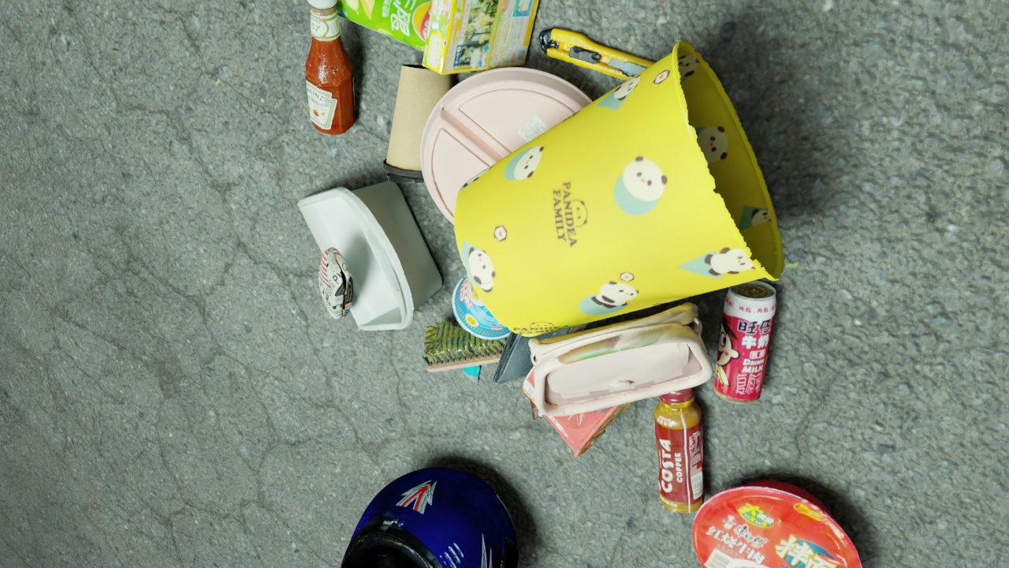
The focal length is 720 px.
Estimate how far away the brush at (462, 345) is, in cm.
99.0
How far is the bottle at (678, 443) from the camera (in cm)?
90.0
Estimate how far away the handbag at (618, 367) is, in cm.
72.2
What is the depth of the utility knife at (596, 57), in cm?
77.6
